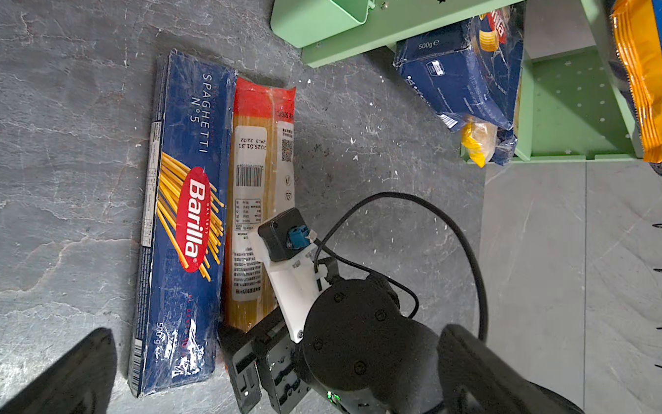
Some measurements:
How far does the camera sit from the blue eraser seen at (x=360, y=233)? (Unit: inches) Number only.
no blue eraser visible

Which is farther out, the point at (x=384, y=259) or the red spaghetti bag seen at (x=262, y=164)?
point at (x=384, y=259)

